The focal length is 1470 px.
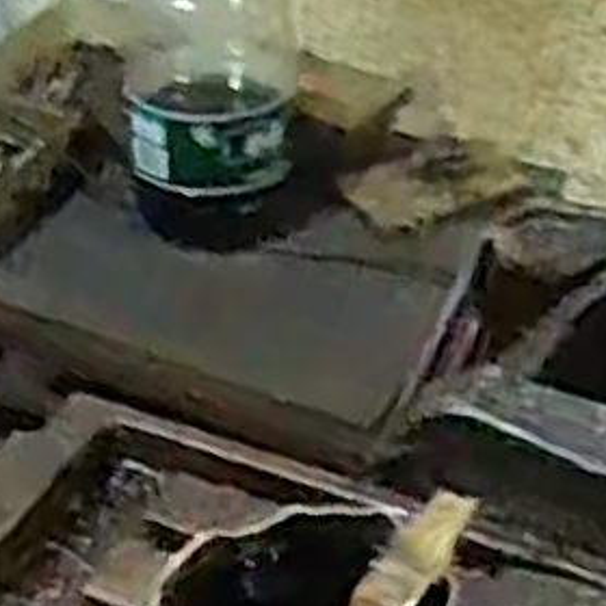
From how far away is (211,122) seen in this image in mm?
1517

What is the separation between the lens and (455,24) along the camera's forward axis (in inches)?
71.08

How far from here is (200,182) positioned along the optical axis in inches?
60.50

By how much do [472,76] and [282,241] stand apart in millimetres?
325

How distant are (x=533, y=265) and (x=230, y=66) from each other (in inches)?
29.25

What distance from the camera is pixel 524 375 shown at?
0.69 metres

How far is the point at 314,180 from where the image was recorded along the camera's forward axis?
168.9cm

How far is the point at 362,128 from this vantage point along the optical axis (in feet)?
5.53

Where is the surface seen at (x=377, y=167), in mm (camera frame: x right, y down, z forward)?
(80, -147, 1657)

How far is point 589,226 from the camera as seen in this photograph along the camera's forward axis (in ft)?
2.71

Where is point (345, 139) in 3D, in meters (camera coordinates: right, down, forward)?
(0.045, -0.180, 1.683)

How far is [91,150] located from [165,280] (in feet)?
0.56

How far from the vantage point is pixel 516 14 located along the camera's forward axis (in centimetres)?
174.6

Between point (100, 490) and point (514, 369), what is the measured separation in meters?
0.20

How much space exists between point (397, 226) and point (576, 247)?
818 mm

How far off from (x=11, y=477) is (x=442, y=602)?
8.93 inches

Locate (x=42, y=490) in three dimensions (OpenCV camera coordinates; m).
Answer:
(-0.119, 0.085, 0.661)

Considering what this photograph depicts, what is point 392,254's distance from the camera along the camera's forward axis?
164.9 cm
